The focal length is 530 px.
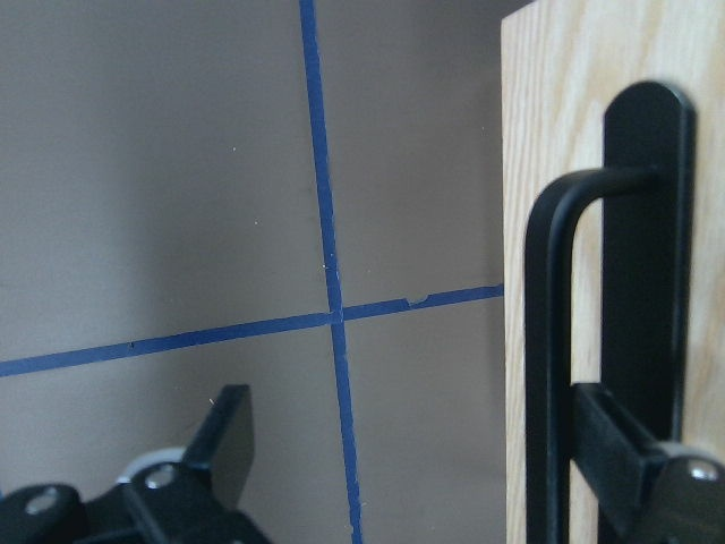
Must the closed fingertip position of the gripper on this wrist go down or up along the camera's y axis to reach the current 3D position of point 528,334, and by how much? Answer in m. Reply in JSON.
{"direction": "up", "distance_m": 0.021}

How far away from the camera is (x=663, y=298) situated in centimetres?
15.6

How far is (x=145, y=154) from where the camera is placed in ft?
1.072

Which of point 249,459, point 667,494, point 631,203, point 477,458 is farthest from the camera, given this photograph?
point 477,458

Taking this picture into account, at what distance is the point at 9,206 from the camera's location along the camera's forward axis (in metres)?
0.315

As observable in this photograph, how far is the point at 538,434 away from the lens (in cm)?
14.0

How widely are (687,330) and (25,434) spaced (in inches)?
14.86

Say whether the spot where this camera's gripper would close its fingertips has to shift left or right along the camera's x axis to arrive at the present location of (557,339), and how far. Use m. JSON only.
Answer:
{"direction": "right", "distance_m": 0.035}

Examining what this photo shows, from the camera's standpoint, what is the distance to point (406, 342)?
390 mm

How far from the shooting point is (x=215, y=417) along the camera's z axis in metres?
0.125

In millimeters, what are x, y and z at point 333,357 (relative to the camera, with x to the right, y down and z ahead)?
(-27, 63, 380)

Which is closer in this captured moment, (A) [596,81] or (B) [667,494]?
(B) [667,494]

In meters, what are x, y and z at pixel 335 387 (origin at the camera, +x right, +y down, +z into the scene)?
(-0.026, 0.085, 0.385)

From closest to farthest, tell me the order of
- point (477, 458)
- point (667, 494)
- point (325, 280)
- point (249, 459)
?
point (667, 494) → point (249, 459) → point (325, 280) → point (477, 458)

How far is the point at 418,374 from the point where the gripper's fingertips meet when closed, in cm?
24.3

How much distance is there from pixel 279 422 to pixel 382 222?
16.0 centimetres

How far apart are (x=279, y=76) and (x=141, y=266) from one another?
0.492 feet

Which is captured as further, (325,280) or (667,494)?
(325,280)

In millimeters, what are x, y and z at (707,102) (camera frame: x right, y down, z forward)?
(90, -45, 142)

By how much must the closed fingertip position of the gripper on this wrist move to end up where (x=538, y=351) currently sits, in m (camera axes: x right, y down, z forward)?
(0.032, -0.018, -0.022)

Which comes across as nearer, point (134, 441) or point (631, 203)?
point (631, 203)

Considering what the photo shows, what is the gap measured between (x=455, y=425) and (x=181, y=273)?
23.3 centimetres

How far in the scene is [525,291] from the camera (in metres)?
0.140

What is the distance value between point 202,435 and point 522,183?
17.1 centimetres

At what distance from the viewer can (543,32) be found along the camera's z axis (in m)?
0.209

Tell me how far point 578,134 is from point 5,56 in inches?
12.31

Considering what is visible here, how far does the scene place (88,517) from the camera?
0.316 ft
